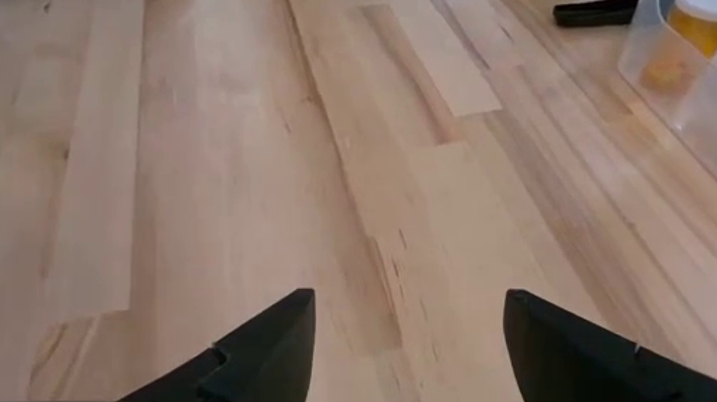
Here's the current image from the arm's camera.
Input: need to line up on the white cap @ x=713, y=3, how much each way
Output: right: 224 millimetres, up: 91 millimetres
